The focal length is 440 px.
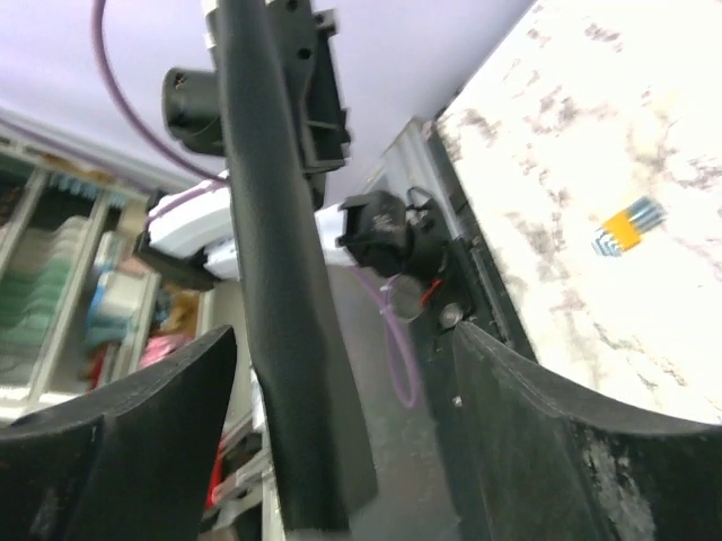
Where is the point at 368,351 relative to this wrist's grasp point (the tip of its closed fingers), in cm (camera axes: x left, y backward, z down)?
(-1.3, -52.0, 9.8)

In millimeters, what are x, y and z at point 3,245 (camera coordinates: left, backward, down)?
(1520, -1847, -117)

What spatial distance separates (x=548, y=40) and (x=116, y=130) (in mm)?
641

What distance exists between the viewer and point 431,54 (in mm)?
668

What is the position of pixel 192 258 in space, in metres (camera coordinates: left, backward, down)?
(0.212, -0.547, -0.018)

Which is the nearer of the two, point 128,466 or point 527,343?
point 128,466

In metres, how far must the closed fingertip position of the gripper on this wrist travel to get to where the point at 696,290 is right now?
0.319

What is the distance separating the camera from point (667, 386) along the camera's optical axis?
0.333 meters

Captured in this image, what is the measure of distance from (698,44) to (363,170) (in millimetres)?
531

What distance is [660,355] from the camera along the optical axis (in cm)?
34.2

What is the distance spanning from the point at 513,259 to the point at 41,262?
2.167 meters

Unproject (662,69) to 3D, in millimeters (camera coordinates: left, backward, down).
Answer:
(-277, -405, -189)

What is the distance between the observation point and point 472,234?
22.11 inches

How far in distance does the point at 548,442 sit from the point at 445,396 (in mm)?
463

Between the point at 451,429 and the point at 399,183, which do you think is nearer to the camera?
the point at 451,429

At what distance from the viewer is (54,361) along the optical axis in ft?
5.636

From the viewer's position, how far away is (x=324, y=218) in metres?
0.531

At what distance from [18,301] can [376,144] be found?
180.0 centimetres

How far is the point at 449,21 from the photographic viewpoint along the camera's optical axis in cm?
63.4

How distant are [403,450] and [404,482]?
0.122ft

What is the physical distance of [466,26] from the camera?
64.1 cm

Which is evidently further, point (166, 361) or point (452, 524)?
point (452, 524)

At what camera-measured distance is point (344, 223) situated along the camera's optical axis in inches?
20.27

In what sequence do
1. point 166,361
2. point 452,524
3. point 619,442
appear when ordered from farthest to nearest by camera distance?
point 452,524 > point 166,361 > point 619,442

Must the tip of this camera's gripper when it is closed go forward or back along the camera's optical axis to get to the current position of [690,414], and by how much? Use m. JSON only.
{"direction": "forward", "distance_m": 0.167}

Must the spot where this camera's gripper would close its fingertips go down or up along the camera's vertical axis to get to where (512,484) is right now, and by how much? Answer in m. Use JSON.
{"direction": "down", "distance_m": 0.024}

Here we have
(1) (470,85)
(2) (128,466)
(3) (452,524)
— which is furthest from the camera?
(1) (470,85)
